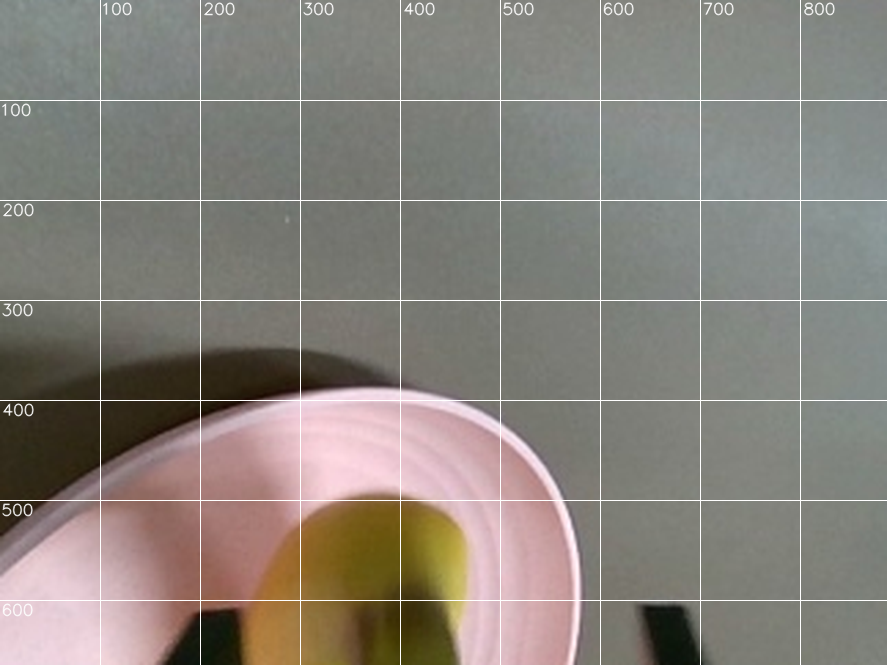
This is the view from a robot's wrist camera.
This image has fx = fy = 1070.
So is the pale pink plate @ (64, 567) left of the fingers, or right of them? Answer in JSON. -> {"result": "left"}
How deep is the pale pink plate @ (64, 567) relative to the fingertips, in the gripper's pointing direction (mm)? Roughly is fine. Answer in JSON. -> {"result_mm": 38}
